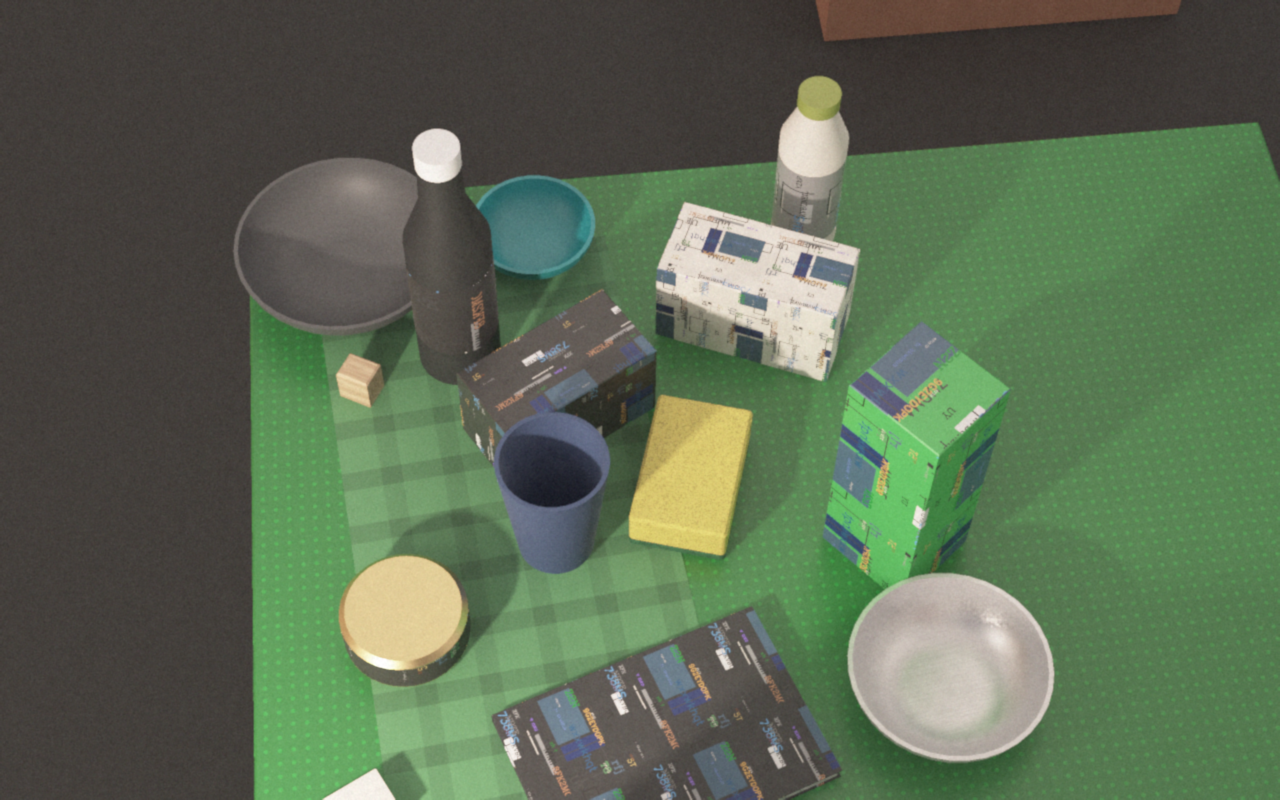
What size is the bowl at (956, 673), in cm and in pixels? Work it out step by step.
True size ≈ 13.0 cm
Opposite edges: (878, 595), (1021, 739)
Size in the image = √((1021 − 878)² + (739 − 595)²) = 203 px
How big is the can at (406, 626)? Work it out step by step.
True size ≈ 8.9 cm
Opposite edges: (389, 556), (421, 684)
Size in the image = √((421 − 389)² + (684 − 556)²) = 132 px
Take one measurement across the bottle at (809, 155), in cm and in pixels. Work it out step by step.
True size ≈ 4.8 cm
Opposite edges: (778, 151), (845, 161)
Size in the image = √((845 − 778)² + (161 − 151)²) = 68 px
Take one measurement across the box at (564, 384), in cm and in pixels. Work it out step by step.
True size ≈ 14.0 cm
Opposite edges: (472, 438), (645, 338)
Size in the image = √((645 − 472)² + (438 − 338)²) = 200 px
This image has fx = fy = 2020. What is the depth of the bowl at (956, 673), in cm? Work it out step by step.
Depth = focal length × true size ÷ size in the image = 2020 × 13.0 ÷ 203 = 129.4 cm
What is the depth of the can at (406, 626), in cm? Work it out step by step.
Depth = focal length × true size ÷ size in the image = 2020 × 8.9 ÷ 132 = 136.2 cm
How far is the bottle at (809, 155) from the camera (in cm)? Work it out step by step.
Depth = focal length × true size ÷ size in the image = 2020 × 4.8 ÷ 68 = 142.6 cm
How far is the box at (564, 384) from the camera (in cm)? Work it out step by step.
Depth = focal length × true size ÷ size in the image = 2020 × 14.0 ÷ 200 = 141.4 cm
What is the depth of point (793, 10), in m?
2.599
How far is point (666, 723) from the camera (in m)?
1.309
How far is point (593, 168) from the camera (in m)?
2.455
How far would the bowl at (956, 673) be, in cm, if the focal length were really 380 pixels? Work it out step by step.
Depth = focal length × true size ÷ size in the image = 380 × 13.0 ÷ 203 = 24.3 cm
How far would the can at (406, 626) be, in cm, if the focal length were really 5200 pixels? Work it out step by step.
Depth = focal length × true size ÷ size in the image = 5200 × 8.9 ÷ 132 = 350.6 cm
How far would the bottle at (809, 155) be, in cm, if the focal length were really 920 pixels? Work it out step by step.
Depth = focal length × true size ÷ size in the image = 920 × 4.8 ÷ 68 = 64.9 cm
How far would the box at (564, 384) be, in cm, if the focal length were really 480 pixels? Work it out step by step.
Depth = focal length × true size ÷ size in the image = 480 × 14.0 ÷ 200 = 33.6 cm
